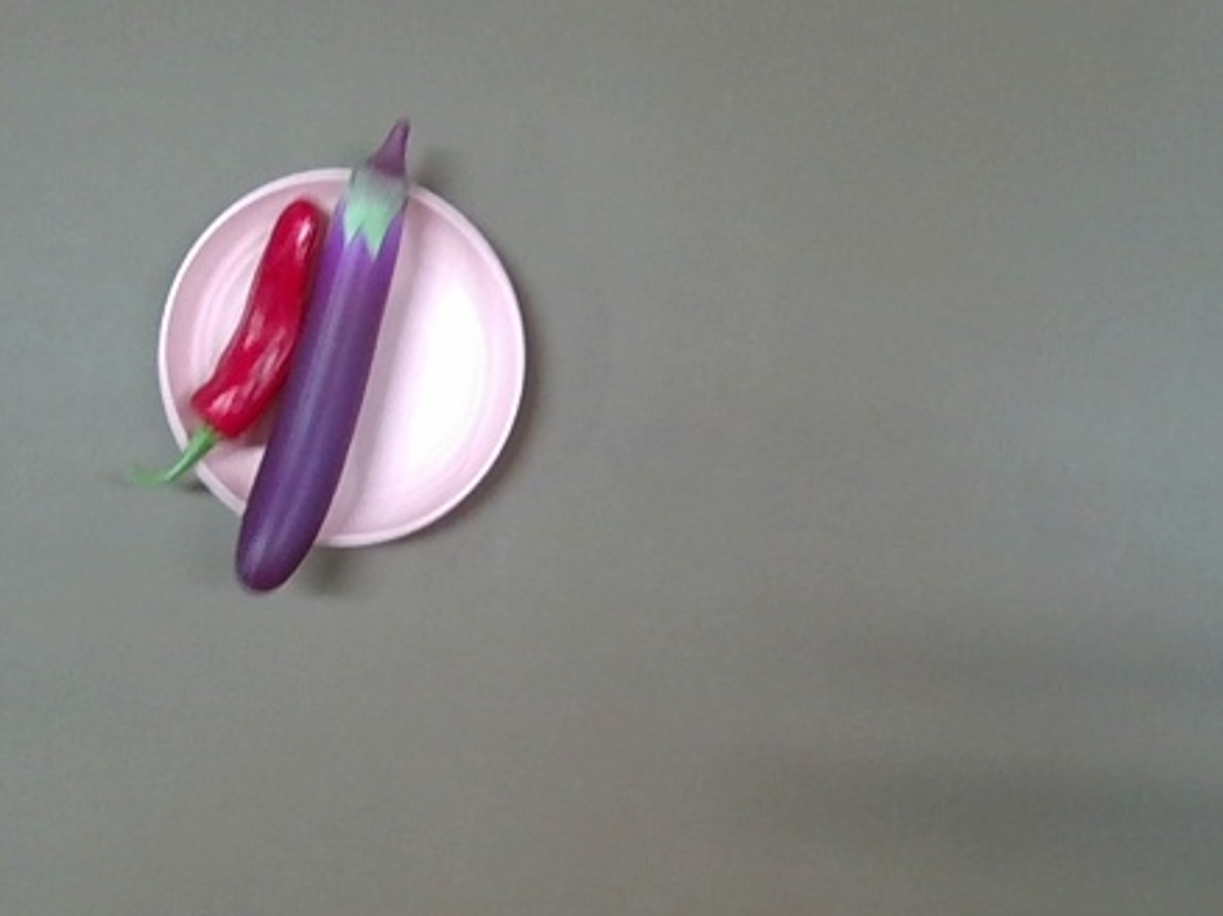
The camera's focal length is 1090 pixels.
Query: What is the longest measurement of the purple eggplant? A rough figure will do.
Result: 25 centimetres.
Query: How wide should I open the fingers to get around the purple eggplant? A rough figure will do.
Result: 4 centimetres.
